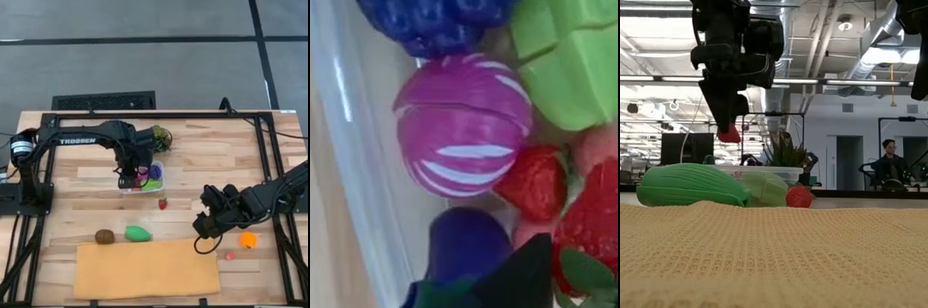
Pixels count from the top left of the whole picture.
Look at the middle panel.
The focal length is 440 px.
- the spot at <536, 164> z-depth (inches): 6.8
- the spot at <457, 149> camera range (inches): 6.0
- estimated depth of the spot at <431, 237> (inches): 7.3
- farthest of the spot at <534, 37> and the spot at <383, 154>: spot at <383, 154>
- lens-to-spot at <525, 62> distance (inches): 6.4
